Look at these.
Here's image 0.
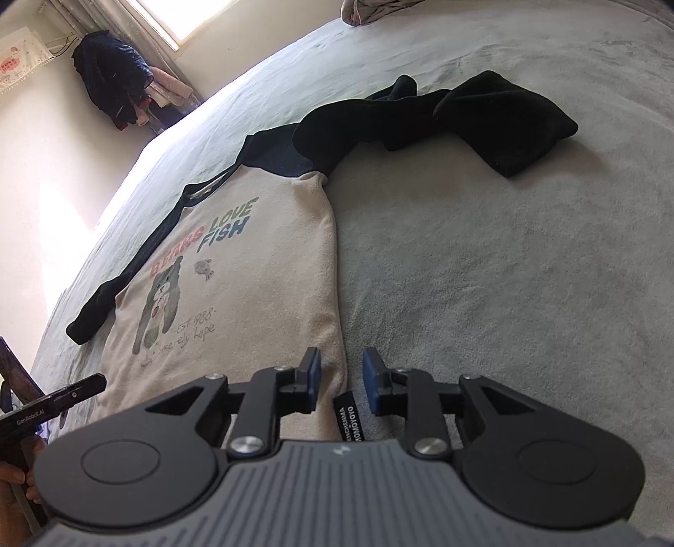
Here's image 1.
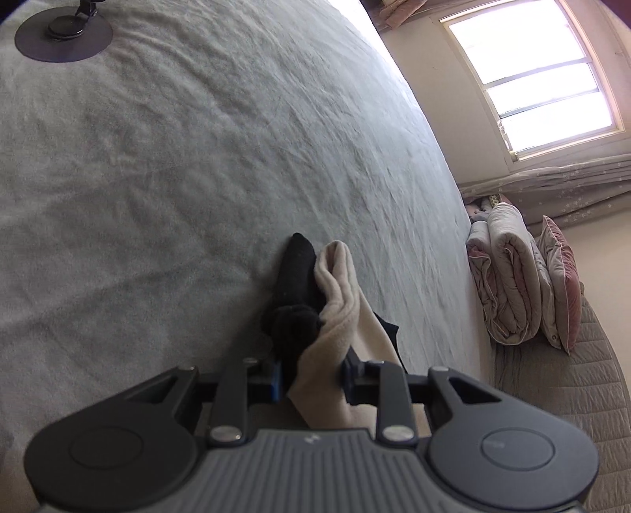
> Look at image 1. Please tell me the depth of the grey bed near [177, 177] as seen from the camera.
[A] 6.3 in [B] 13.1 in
[A]
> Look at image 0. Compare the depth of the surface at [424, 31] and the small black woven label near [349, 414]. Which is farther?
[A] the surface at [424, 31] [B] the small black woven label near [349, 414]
[A]
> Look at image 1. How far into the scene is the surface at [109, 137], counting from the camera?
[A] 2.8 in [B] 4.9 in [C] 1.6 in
[B]
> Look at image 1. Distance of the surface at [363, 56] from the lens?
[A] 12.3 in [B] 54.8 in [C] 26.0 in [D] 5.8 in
[C]
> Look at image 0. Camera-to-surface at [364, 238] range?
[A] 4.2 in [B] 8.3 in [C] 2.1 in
[B]
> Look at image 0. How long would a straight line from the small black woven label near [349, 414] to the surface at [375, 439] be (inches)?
0.7 in
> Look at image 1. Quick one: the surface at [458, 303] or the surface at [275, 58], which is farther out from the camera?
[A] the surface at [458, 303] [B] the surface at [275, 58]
[A]
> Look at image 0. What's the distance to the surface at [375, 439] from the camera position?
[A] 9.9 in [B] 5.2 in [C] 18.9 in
[B]
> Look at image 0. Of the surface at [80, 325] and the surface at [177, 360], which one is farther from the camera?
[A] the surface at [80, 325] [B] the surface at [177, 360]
[A]
